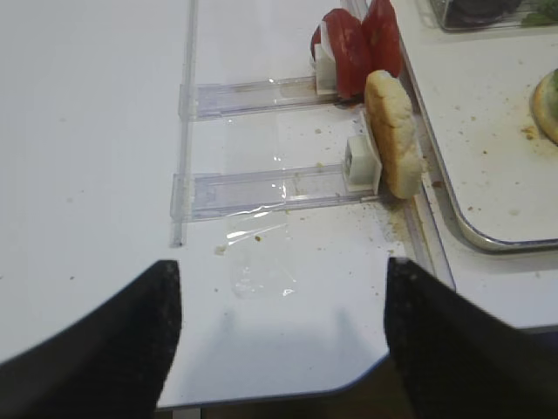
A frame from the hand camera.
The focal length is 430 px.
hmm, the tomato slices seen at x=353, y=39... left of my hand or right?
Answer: Right
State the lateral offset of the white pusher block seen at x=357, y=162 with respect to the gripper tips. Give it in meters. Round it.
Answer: Right by 0.05 m
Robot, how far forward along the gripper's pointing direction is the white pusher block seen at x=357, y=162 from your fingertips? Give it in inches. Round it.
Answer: 7 in
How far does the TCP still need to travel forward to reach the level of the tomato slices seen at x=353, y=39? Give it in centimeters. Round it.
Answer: 25 cm
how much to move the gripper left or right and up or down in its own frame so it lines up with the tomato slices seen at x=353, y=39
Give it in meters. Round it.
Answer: Right by 0.06 m, up by 0.06 m
